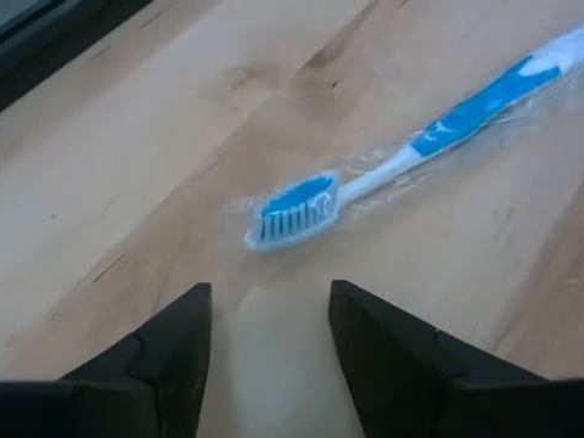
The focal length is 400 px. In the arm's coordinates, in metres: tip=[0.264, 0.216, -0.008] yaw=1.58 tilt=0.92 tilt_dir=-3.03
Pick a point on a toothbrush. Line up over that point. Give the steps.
Toothbrush: pixel (301, 208)
Where the gripper would land: (277, 300)
Gap right in the picture: about 0.009 m
Gap up in the picture: about 0.024 m
Picture right, in the arm's axes = (cos(yaw), sin(yaw)) = (cos(1.58), sin(1.58)) = (-0.009, 1.000)
Picture up, in the arm's axes = (-sin(yaw), cos(yaw)) = (-1.000, -0.009)
Move = gap right * picture right + gap up * picture up = 0.009 * (-0.009, 1.000) + 0.024 * (-1.000, -0.009) = (-0.024, 0.009) m
Goal = tip + move = (0.264, 0.216) + (-0.024, 0.009) = (0.240, 0.225) m
Length of the move = sqrt((-0.024)^2 + 0.009^2) = 0.026 m
Lined up already (within 0.02 m)? 0.026 >= 0.02, so no
